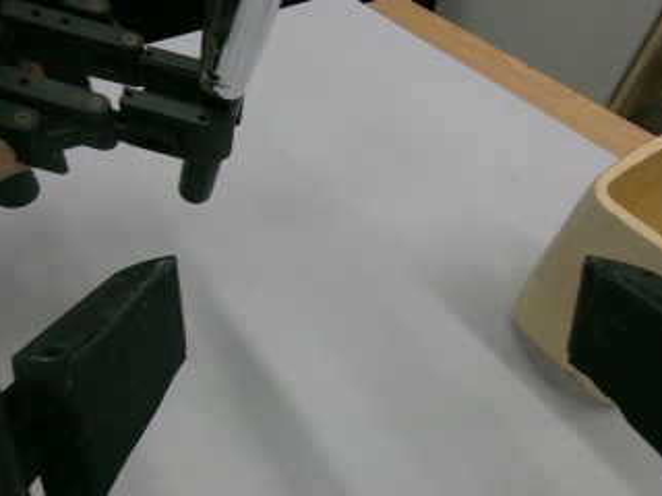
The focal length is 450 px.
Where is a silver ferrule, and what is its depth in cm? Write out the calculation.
Position in the image: (238, 25)
Edge pixels: (204, 31), (259, 53)
Size in pixels = √((259 − 204)² + (53 − 31)²) = 59 px
Physical size ≈ 1.8 cm
Distance = focal length × physical size ÷ size in pixels = 450 × 1.8 ÷ 59 = 13.7 cm
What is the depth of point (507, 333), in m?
0.268
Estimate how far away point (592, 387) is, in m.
0.238
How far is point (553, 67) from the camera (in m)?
1.448
